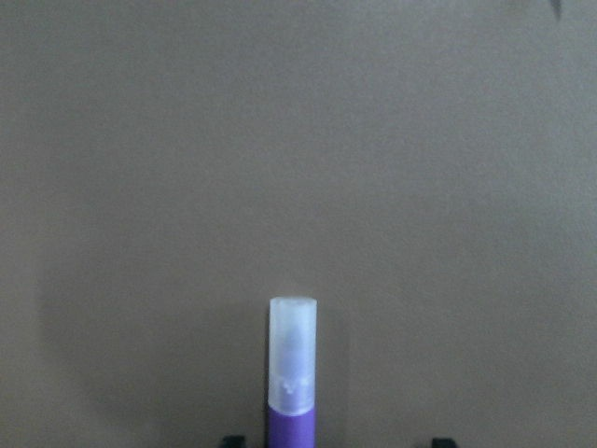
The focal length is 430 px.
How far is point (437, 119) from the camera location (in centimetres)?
15.1

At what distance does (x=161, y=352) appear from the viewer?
152 mm

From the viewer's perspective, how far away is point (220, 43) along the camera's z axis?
15.0 cm

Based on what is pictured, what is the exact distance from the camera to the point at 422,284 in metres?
0.153

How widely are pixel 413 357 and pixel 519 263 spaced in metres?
0.050

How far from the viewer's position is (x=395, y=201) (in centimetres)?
15.2

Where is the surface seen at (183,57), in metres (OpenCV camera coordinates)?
(-0.040, -0.057, 0.149)

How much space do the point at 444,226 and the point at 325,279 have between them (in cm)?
4.6

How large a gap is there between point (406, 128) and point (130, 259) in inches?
4.21

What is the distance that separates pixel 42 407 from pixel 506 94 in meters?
0.197

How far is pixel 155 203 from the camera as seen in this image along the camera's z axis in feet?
0.494

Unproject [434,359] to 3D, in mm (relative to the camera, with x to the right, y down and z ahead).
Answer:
(48, 49, 154)

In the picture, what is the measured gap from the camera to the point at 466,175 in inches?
5.99

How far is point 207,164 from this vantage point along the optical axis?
0.151 metres

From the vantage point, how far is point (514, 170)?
152mm

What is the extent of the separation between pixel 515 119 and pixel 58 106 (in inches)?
6.28

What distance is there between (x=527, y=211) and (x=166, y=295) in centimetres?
13.1

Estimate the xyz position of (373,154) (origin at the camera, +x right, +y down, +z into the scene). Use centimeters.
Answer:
(2.6, -2.4, 15.1)
